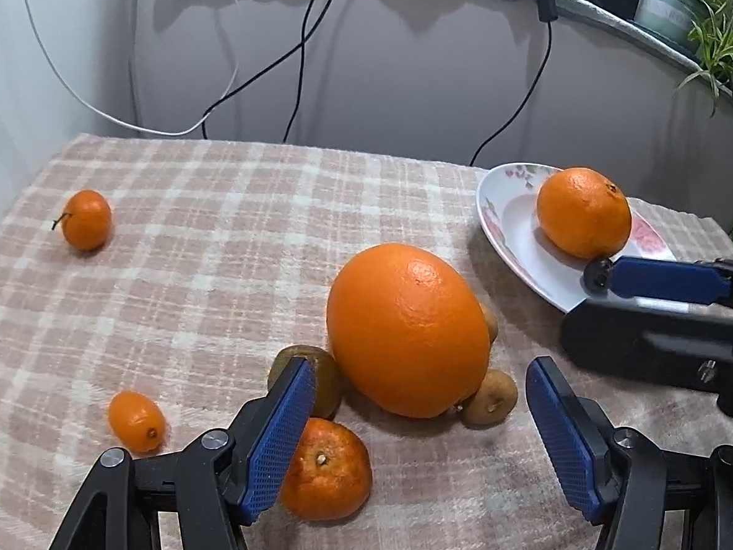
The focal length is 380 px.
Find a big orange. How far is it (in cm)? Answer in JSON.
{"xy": [409, 329], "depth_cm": 13.3}
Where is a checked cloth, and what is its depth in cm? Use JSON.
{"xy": [181, 298], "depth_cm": 17.3}
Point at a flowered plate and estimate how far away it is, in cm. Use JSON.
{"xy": [522, 230], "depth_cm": 27.5}
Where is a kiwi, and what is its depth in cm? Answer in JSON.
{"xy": [326, 384], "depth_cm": 14.2}
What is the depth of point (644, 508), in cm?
5.1
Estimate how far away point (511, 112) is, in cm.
47.4
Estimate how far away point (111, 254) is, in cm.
17.6
